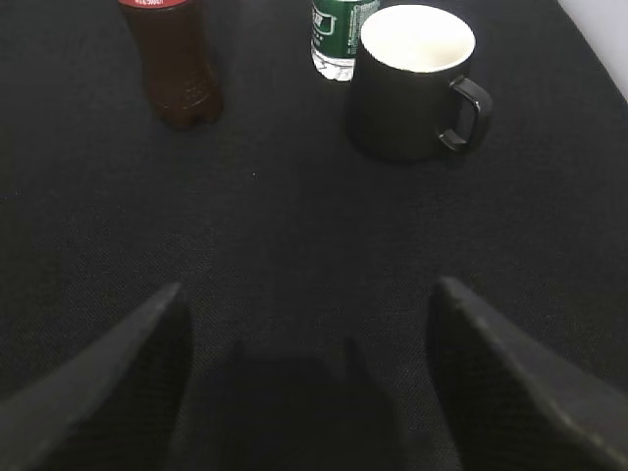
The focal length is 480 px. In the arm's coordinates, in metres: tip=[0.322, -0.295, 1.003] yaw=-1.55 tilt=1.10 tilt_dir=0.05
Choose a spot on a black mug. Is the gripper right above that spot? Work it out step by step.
Black mug: at (412, 82)
Spot straight below the gripper: (327, 468)
Gap right in the image ≈ 0.069 m
Gap up in the image ≈ 0.226 m
Image right, in the arm's axes = (cos(yaw), sin(yaw)) = (cos(-1.55), sin(-1.55)) = (0.021, -1.000)
Image up, in the arm's axes = (-sin(yaw), cos(yaw)) = (1.000, 0.021)
Move = gap right × image right + gap up × image up = 0.069 × (0.021, -1.000) + 0.226 × (1.000, 0.021) = (0.227, -0.064) m
New position = tip + move = (0.322, -0.295) + (0.227, -0.064) = (0.549, -0.359) m
Distance to move = √(0.227² + (-0.064)²) = 0.236 m
Lined up (within 0.02 m)? 0.236 ≥ 0.02, so no
